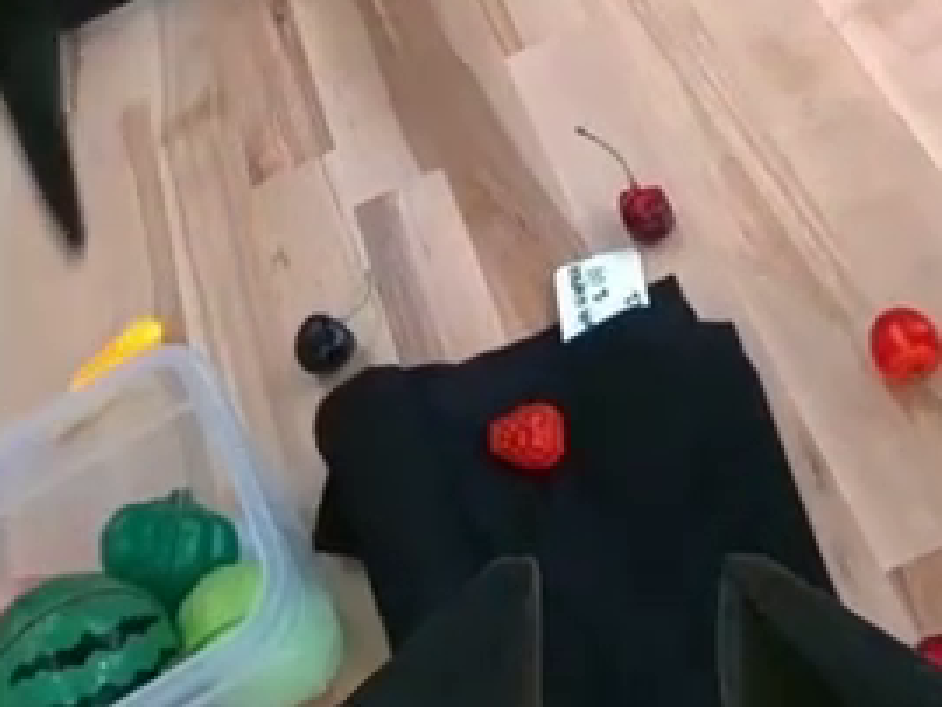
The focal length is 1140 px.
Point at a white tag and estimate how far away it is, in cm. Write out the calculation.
Location: (604, 281)
Edges: (559, 305), (642, 277)
Size in pixels = √((642 − 559)² + (305 − 277)²) = 88 px
Physical size ≈ 3.4 cm
Distance = focal length × physical size / size in pixels = 1140 × 3.4 / 88 = 44.0 cm
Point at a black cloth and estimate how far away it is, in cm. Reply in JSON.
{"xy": [667, 495], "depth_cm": 39.2}
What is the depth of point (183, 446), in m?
0.471
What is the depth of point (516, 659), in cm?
8.4
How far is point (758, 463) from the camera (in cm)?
39.0
